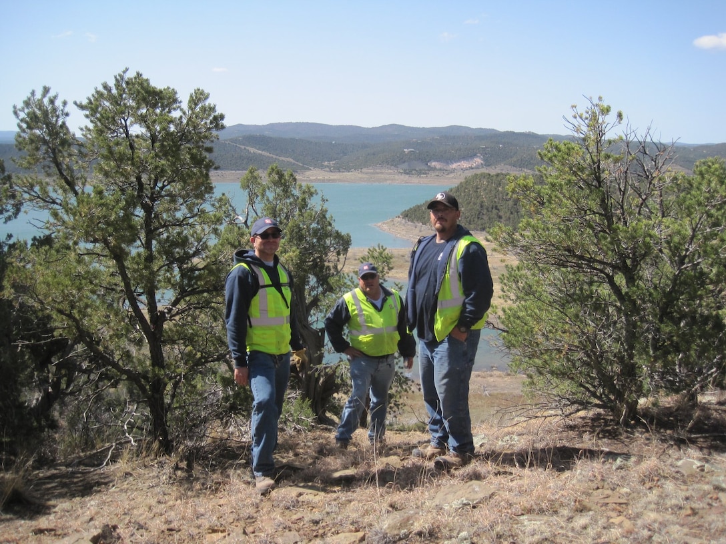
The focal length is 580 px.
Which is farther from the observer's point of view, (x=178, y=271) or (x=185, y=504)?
(x=178, y=271)

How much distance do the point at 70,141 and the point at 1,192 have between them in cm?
168

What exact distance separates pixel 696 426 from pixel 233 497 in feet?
12.7

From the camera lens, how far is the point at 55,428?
829 centimetres

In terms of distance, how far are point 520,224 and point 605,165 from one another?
37.0 inches

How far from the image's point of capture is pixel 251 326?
4.33 meters

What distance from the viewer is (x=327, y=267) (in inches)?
703

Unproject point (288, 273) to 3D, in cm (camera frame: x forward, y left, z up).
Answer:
(470, 61, -1)

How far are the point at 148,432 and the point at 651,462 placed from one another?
15.6ft

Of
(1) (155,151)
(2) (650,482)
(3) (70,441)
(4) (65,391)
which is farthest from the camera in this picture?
(4) (65,391)

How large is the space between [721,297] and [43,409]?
334 inches

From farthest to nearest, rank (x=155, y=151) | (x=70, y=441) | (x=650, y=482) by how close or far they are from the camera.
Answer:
1. (x=70, y=441)
2. (x=155, y=151)
3. (x=650, y=482)

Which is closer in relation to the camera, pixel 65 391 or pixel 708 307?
pixel 708 307

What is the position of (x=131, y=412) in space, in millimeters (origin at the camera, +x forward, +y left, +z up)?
(6309, 2522, -1532)

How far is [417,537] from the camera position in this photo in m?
3.22

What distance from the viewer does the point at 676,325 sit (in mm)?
5039

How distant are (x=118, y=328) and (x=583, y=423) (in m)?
4.57

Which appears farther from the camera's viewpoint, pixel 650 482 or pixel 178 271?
pixel 178 271

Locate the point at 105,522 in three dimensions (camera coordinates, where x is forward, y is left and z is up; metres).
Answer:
(3.75, 1.67, -1.62)

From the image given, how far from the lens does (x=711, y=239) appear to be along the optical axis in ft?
15.9

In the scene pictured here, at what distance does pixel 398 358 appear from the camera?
1689cm

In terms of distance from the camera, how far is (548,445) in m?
4.85

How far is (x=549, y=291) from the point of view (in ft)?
18.8
